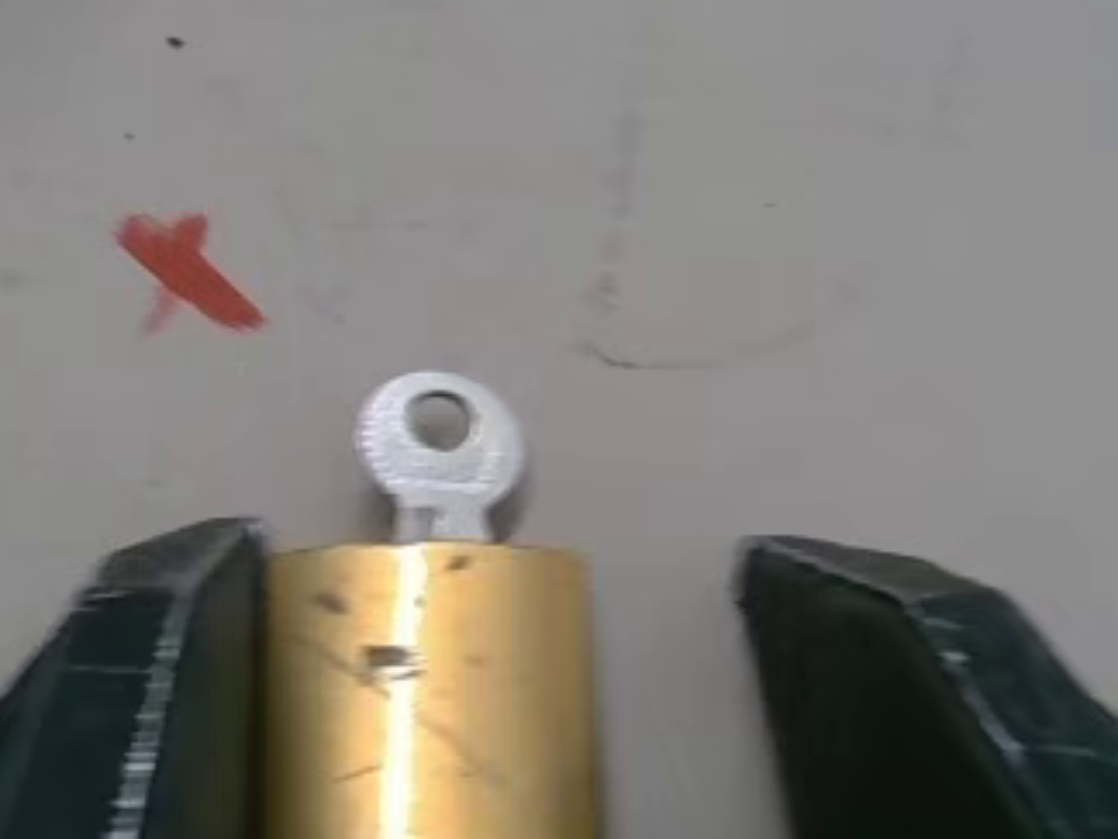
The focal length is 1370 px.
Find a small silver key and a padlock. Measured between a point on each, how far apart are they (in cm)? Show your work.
Small silver key: at (446, 492), depth ≈ 10.4 cm
Padlock: at (433, 664), depth ≈ 9.3 cm
Difference in the image plane ≈ 1.2 cm
Depth difference = 10.4 - 9.3 = 1.1 cm
Total distance = √(difference in the image plane² + depth difference²) = √(1.2² + 1.1²) = 1.6 cm
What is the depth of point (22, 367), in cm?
10.8
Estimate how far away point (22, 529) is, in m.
0.101
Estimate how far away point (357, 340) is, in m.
0.111
